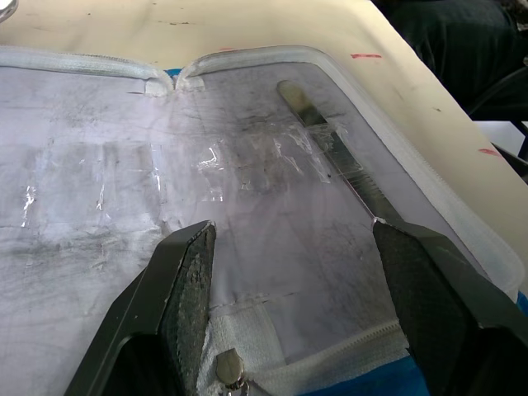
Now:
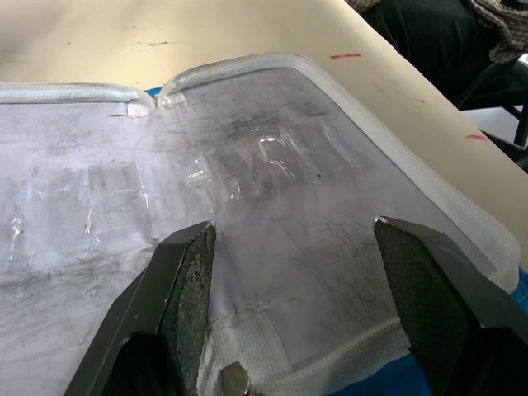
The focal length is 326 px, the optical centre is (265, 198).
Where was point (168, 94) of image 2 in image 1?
[187, 77]
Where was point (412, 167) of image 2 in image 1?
[422, 177]
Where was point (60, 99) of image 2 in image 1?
[79, 70]
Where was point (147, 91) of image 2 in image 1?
[166, 71]
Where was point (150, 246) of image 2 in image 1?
[158, 228]
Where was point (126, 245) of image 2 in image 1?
[135, 224]
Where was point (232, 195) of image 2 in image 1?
[242, 186]
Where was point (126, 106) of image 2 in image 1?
[144, 83]
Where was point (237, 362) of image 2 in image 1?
[232, 349]
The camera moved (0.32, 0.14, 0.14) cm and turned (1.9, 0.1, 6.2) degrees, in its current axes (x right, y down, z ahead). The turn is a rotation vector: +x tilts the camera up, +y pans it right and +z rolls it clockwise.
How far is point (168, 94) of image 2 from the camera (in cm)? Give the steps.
In image 1: (187, 77)
Lens distortion: small
Without the rotation = (187, 77) rotated by (-1.9, -0.1, -6.2) degrees = (175, 98)
Parallax in x = 175 - 168 = 7 px, too small to triangulate
Depth ≈ 15.9 cm
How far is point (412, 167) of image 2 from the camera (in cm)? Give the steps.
In image 1: (422, 177)
Lens distortion: small
Without the rotation = (422, 177) rotated by (-1.9, -0.1, -6.2) degrees = (418, 171)
Parallax in x = 418 - 412 = 6 px, too small to triangulate
Depth ≈ 12.6 cm
